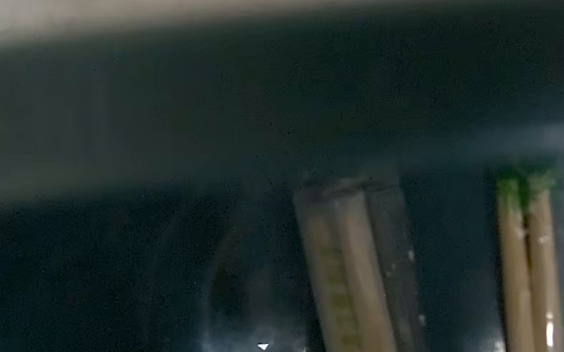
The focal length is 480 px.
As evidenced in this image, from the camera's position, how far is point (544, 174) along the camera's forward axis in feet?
0.241

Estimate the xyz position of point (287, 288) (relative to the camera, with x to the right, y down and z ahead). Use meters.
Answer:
(0.002, 0.019, 0.090)

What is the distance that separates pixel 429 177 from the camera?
8.0 cm

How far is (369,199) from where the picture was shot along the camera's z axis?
0.266 feet

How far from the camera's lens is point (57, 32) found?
91 mm

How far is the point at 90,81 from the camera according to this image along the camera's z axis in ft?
0.300

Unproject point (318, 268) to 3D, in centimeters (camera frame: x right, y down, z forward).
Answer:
(0.7, 1.5, 8.4)

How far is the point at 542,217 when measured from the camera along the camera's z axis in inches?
2.89

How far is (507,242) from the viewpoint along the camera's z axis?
0.077m

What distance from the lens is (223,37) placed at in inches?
3.32

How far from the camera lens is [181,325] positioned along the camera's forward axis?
3.82 inches

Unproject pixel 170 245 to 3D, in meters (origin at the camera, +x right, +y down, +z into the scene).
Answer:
(-0.019, 0.012, 0.093)
